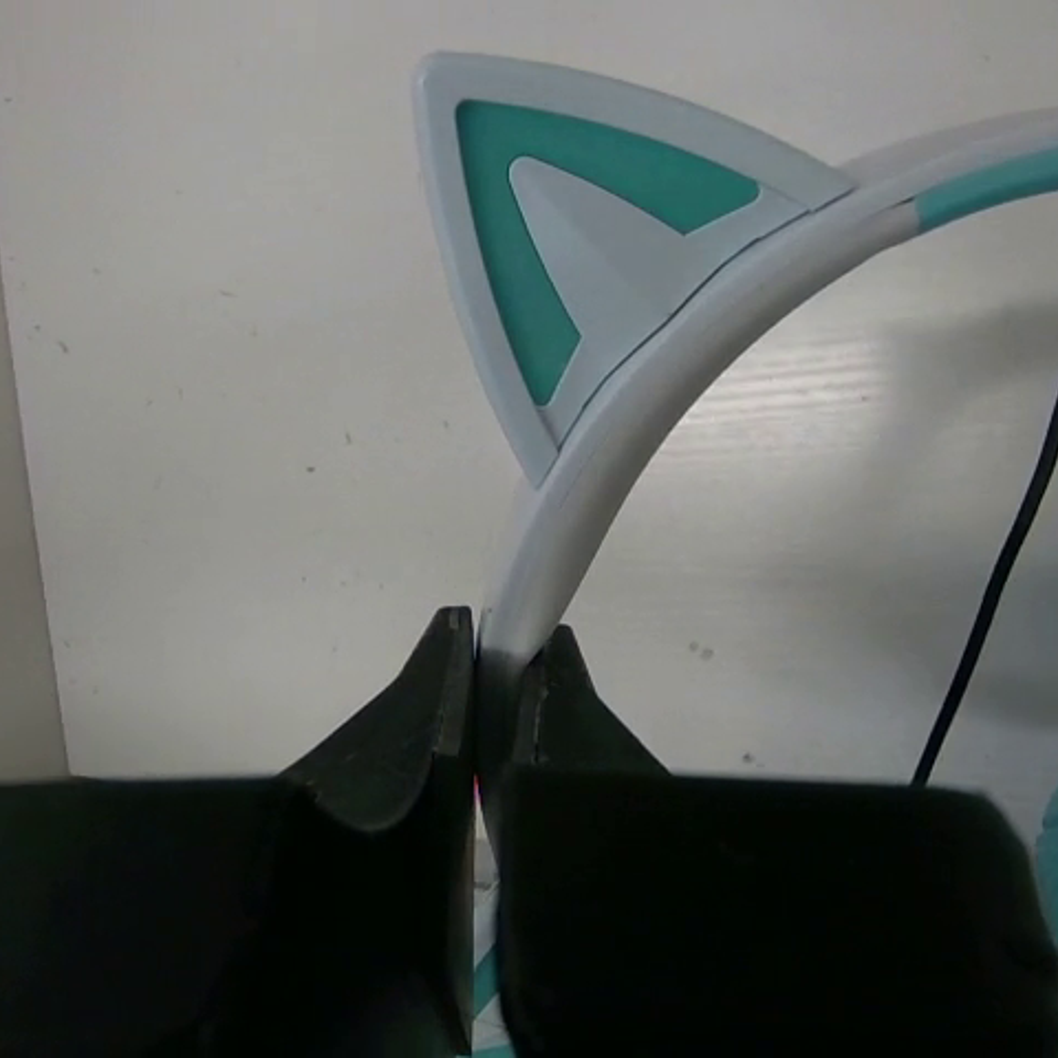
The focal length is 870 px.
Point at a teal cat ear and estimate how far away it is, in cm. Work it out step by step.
Position in the image: (591, 197)
Edges: (434, 58), (673, 311)
Apparent size = sqrt((673 - 434)^2 + (311 - 58)^2) = 348 px
Real size ≈ 3.9 cm
Distance = focal length * real size / apparent size = 870 * 3.9 / 348 = 9.8 cm
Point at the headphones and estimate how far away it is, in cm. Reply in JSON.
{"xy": [629, 232], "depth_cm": 10.3}
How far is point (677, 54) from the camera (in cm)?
28.5
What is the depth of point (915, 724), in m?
0.273
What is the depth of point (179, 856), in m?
0.033
